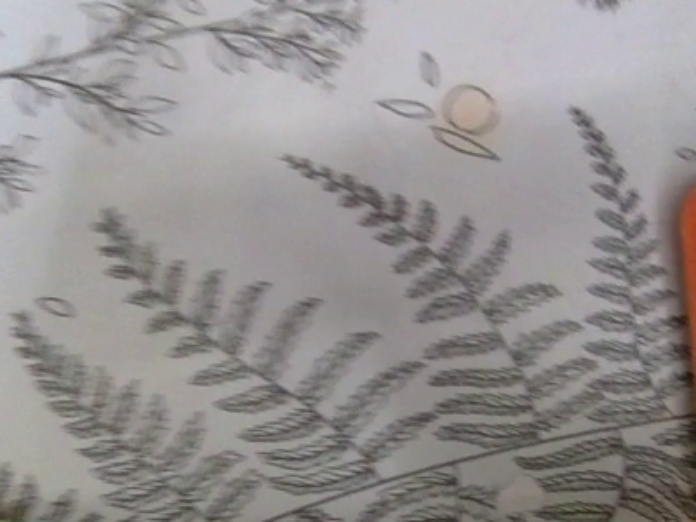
<question>From this vantage point, how far off is the surface at (79, 355) (m)? Tell me briefly.</question>
<answer>Close to 0.099 m.</answer>
<question>Work out how far the surface at (439, 138) is from the surface at (176, 234). [m] Tell me briefly.</question>
<answer>Approximately 0.042 m.</answer>
<question>What's the spatial distance between the surface at (79, 355) and the surface at (472, 46) (m)? Answer in a sentence.</question>
<answer>That's roughly 0.075 m.</answer>
